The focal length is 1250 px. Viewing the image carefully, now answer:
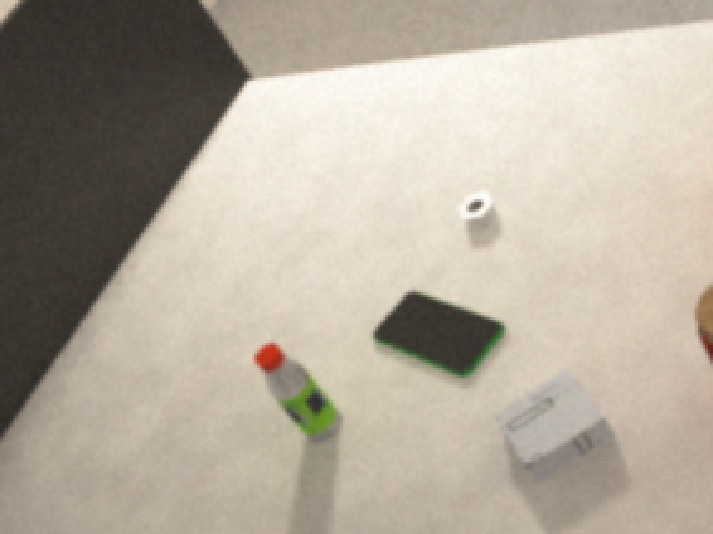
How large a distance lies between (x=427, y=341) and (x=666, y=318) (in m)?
0.270

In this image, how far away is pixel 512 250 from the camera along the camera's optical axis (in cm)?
145.8

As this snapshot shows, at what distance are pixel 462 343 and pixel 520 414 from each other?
0.513 feet

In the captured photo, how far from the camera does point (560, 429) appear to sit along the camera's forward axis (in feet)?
3.950

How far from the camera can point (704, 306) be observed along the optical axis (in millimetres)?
1063

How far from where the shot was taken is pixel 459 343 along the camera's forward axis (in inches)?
54.34

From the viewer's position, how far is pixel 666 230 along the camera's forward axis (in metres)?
1.361

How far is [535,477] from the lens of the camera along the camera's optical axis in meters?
1.202

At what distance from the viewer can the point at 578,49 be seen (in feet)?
5.499

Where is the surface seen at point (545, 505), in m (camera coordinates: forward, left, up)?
(1.187, -0.176, -0.222)

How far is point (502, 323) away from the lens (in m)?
1.371

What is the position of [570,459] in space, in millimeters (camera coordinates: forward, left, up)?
(1204, -202, -182)

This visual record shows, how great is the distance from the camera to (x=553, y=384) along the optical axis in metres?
1.248

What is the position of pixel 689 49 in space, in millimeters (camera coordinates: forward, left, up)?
(1561, -411, 270)
